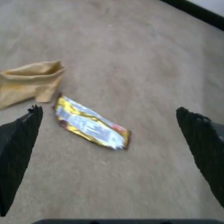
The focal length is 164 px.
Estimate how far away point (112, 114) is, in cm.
45.2
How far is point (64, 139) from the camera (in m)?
0.384
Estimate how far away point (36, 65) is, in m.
0.414
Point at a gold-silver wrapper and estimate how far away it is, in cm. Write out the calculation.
Pixel: (92, 124)
Edge pixels: (54, 106), (128, 145)
Apparent size = √((128 − 54)² + (145 − 106)²) = 84 px
Real size ≈ 20.0 cm
Depth = focal length × real size / apparent size = 164 × 20.0 / 84 = 39.0 cm
